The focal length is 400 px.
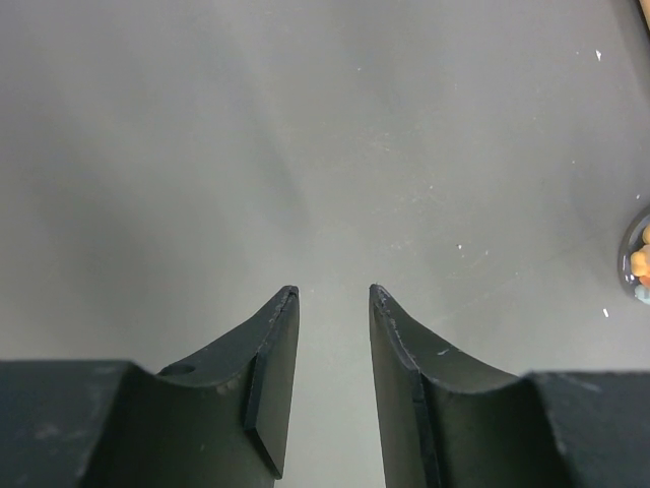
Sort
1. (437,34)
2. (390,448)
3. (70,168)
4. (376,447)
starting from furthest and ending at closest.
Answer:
(376,447) > (437,34) > (70,168) > (390,448)

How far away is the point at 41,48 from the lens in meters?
0.185

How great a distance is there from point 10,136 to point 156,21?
90 mm

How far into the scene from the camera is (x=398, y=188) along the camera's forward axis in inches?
9.52

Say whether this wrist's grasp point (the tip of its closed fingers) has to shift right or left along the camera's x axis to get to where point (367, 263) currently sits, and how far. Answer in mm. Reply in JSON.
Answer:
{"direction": "right", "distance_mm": 22}

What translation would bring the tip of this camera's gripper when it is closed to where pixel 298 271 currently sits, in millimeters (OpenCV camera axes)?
(-20, -3, 87)

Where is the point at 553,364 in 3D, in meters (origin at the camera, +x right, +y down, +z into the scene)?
(0.170, 0.091, 0.299)

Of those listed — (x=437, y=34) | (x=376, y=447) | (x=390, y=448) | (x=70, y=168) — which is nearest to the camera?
(x=390, y=448)

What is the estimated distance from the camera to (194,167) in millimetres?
211

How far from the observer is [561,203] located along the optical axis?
0.895 feet

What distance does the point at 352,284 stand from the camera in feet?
0.808

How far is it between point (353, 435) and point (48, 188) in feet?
0.767

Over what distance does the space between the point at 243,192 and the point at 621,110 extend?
0.857ft

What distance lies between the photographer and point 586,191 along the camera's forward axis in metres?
0.276

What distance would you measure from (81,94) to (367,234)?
16.7cm

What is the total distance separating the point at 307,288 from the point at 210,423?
0.187 m

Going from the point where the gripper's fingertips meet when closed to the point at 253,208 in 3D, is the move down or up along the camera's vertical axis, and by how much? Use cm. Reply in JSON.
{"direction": "up", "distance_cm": 3.9}

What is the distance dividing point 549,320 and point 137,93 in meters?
0.305

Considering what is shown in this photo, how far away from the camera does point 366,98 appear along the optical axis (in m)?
0.227

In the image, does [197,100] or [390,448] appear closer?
[390,448]

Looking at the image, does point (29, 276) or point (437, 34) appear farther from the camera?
point (437, 34)

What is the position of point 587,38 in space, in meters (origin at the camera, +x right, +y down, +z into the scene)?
(0.166, -0.133, 0.253)

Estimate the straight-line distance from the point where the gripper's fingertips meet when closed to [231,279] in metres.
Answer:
0.097

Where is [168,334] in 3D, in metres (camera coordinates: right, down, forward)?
(-0.092, 0.051, 0.225)

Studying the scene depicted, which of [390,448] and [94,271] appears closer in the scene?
[390,448]

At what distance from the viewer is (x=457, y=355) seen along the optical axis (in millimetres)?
83

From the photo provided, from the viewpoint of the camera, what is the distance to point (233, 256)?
22.5cm
